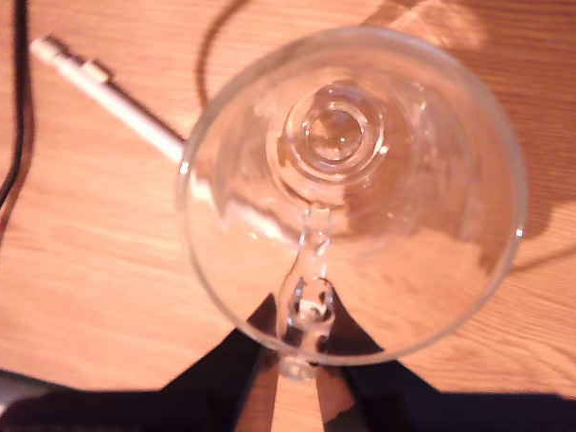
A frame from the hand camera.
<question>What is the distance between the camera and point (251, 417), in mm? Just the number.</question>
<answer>86</answer>
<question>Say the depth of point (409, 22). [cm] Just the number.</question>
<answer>16.8</answer>
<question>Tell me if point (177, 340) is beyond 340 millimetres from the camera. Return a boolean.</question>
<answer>False</answer>
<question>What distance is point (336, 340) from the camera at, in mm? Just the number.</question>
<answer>98</answer>
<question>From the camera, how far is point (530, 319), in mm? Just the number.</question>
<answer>206</answer>
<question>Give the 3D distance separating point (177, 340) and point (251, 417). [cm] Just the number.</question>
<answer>16.0</answer>
